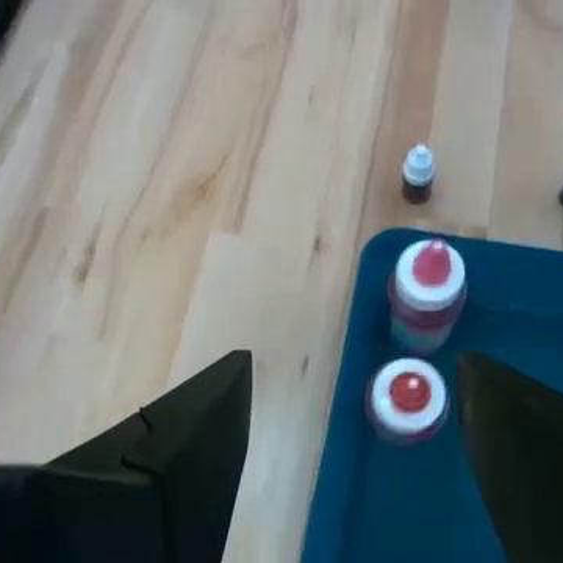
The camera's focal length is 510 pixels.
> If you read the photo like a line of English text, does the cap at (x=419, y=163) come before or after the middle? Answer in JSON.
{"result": "after"}
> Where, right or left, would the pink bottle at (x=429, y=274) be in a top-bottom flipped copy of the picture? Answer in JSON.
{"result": "right"}
